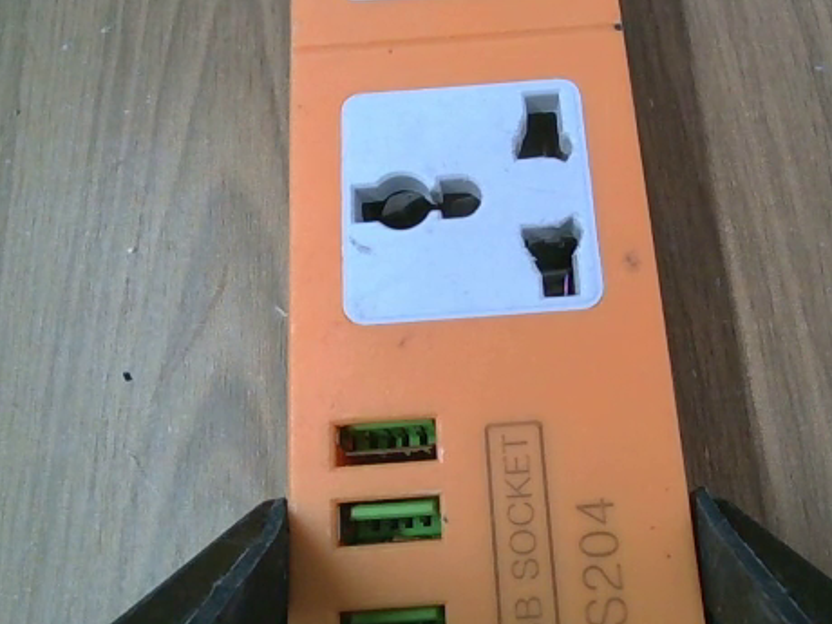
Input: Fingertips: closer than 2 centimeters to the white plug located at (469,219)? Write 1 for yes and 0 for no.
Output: 0
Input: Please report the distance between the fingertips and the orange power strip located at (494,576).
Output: about 14 millimeters
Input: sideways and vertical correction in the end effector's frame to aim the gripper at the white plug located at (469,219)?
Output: 4 millimeters left / 40 millimeters up
